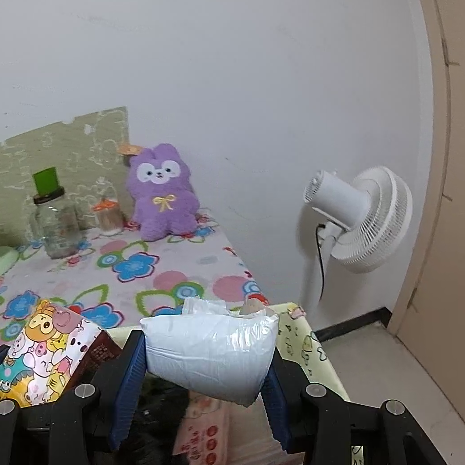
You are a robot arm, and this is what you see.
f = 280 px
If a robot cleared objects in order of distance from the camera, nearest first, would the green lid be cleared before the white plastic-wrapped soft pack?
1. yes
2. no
2

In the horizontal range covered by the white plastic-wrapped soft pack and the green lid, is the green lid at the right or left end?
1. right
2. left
2

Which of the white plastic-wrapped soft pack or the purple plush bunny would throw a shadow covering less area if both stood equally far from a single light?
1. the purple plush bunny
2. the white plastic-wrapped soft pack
2

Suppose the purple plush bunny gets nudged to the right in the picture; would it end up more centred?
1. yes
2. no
1

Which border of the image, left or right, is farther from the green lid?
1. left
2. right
2

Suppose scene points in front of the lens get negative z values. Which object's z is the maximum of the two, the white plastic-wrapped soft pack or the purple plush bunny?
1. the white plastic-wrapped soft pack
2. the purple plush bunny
1

